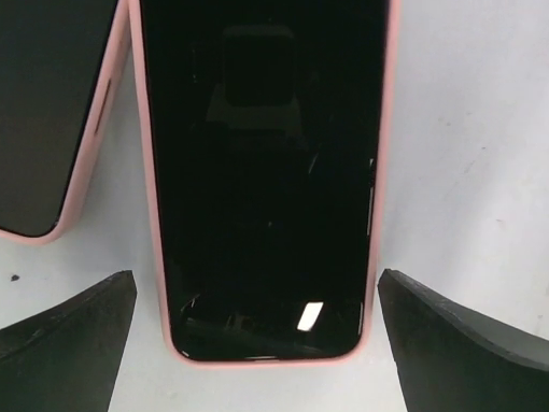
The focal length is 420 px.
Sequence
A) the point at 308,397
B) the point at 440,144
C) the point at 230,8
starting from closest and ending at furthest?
the point at 230,8 < the point at 440,144 < the point at 308,397

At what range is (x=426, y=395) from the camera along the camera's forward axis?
105 millimetres

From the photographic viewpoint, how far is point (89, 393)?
10.7 cm

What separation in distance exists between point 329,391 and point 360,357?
0.02 meters

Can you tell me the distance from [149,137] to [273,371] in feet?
0.33

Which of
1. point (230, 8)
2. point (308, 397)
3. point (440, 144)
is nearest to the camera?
point (230, 8)

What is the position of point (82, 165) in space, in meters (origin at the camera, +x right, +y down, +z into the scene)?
(-0.062, -0.013, 0.134)

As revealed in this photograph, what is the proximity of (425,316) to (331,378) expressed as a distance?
0.242ft

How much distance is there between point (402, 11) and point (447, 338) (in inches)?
3.94

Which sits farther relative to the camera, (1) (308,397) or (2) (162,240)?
(1) (308,397)

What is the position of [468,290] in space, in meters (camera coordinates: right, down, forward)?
(0.073, 0.032, 0.159)

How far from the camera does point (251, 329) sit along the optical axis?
148mm

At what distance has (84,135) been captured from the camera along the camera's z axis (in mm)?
131

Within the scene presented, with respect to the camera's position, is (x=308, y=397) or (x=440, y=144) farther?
(x=308, y=397)

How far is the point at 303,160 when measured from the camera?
13.4 cm

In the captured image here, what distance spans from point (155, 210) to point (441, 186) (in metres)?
0.10

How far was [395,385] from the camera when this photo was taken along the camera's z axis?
168 mm

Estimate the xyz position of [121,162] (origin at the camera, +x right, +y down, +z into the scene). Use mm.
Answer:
(-53, -15, 143)

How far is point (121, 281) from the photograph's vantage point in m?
0.14

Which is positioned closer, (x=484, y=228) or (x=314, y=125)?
(x=314, y=125)

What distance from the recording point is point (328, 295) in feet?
0.48

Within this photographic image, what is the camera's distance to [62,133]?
0.13 meters
